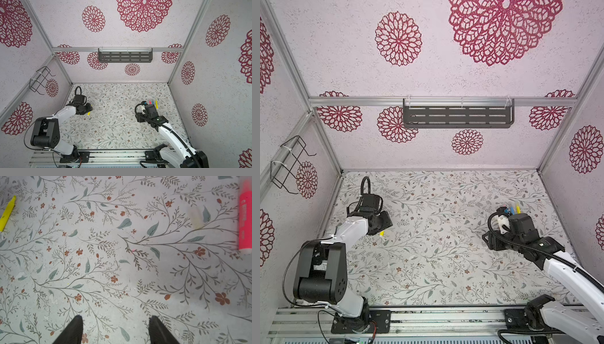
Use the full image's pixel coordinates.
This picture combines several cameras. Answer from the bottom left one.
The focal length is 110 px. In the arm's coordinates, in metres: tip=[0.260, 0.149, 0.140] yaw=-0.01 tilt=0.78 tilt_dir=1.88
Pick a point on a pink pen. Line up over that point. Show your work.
Pink pen: pixel (246, 217)
Where the gripper would land: (135, 304)
Gap right in the image ≈ 0.184 m
Gap up in the image ≈ 0.127 m
Image right, in the arm's axes = (cos(yaw), sin(yaw)) = (cos(-0.01), sin(-0.01)) = (1.000, -0.010)
Image up, in the arm's axes = (-sin(yaw), cos(yaw)) = (0.010, 1.000)
Move = gap right × image right + gap up × image up = 0.184 × (1.000, -0.010) + 0.127 × (0.010, 1.000) = (0.185, 0.125) m
Goal = tip + move = (0.260, 0.149) + (0.185, 0.125) = (0.445, 0.274) m
Length of the move = √(0.185² + 0.125²) = 0.223 m
Lined up before the move (within 0.02 m)? 0.223 ≥ 0.02, so no
